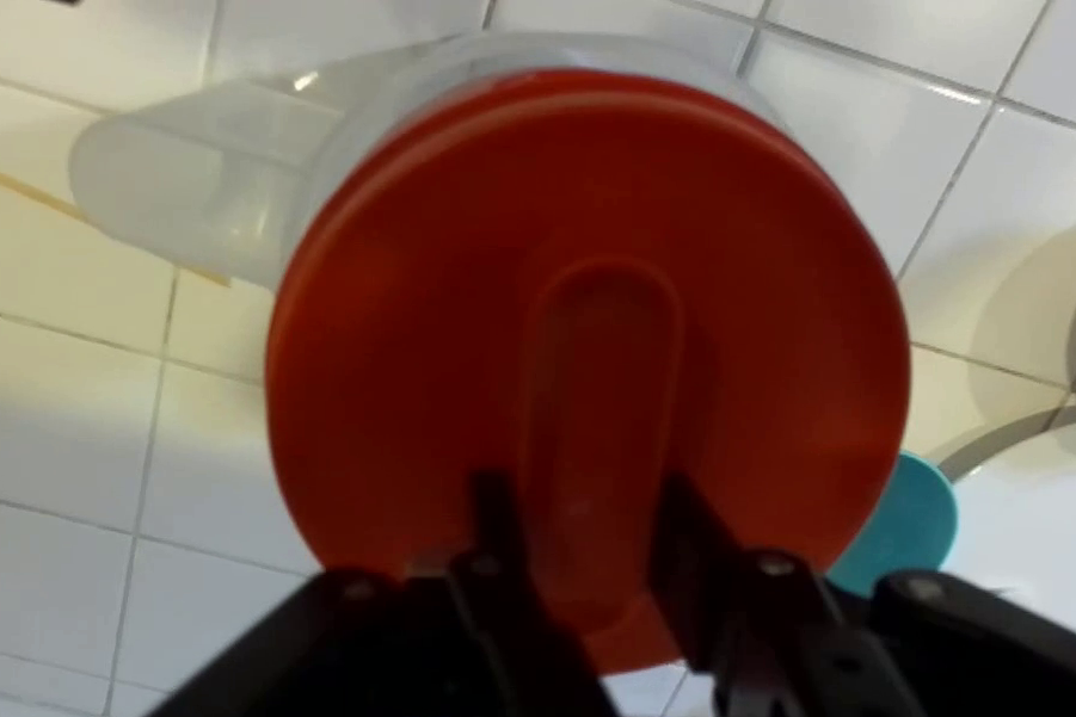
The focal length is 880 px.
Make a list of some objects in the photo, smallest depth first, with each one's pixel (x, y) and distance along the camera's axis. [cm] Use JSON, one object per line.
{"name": "clear plastic pitcher", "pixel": [227, 179], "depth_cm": 40.1}
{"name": "teal bowl", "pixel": [914, 523], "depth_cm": 40.3}

